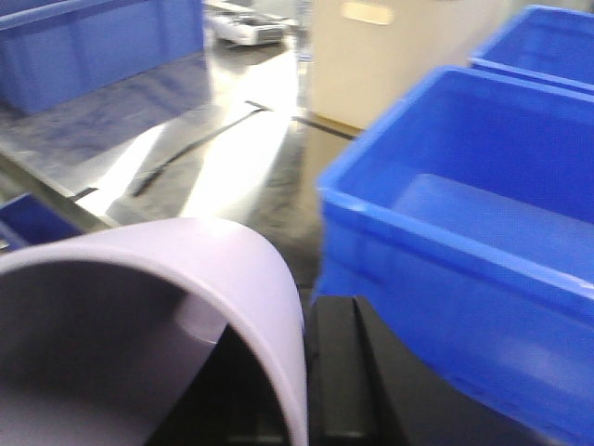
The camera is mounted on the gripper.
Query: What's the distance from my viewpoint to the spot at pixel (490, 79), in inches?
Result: 21.4 inches.
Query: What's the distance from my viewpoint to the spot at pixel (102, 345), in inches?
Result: 5.6 inches.
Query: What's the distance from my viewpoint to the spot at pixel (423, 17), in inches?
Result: 24.2 inches.
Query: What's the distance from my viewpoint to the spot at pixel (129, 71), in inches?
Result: 36.2 inches.
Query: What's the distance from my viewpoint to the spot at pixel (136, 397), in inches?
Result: 5.6 inches.
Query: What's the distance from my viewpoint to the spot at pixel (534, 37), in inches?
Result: 31.2 inches.
